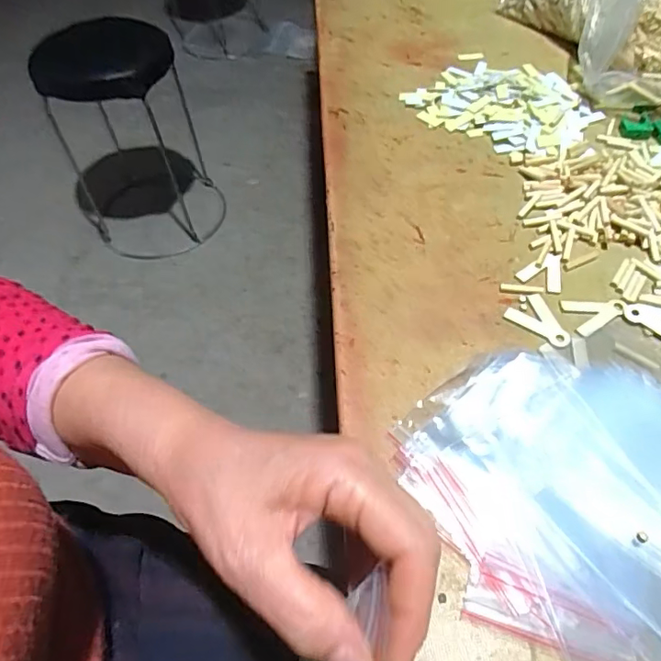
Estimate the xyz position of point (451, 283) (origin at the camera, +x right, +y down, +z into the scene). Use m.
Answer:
(0.088, -0.034, 0.376)

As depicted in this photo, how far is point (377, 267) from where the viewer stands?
1.266 ft

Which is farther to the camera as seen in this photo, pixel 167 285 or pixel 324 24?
pixel 167 285

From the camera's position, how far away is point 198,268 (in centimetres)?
134.0

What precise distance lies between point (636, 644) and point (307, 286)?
1.131 metres

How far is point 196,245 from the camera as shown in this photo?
139.2 centimetres

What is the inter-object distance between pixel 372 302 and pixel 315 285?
0.952 metres

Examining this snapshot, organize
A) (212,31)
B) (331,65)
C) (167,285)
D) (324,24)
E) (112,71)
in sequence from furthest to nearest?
1. (212,31)
2. (167,285)
3. (112,71)
4. (324,24)
5. (331,65)

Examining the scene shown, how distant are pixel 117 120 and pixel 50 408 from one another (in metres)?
1.464

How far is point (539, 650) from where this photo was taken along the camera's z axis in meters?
0.237

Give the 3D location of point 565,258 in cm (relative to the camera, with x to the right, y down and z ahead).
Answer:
(17.6, -5.3, 38.1)

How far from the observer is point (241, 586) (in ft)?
0.618

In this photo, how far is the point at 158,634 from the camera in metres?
0.333

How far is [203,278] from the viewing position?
1.322 metres

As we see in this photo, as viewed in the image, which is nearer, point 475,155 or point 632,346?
point 632,346

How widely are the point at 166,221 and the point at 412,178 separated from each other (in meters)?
1.125

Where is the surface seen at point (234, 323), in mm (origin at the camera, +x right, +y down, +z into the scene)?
(-230, -16, 1310)

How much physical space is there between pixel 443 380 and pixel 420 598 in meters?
0.159

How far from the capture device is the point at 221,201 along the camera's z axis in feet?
4.891

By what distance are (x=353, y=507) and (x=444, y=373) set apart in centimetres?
15.2

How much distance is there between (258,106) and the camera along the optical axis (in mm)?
1742

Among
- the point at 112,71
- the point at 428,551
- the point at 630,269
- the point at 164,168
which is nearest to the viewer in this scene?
the point at 428,551

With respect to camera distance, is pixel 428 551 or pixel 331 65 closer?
pixel 428 551
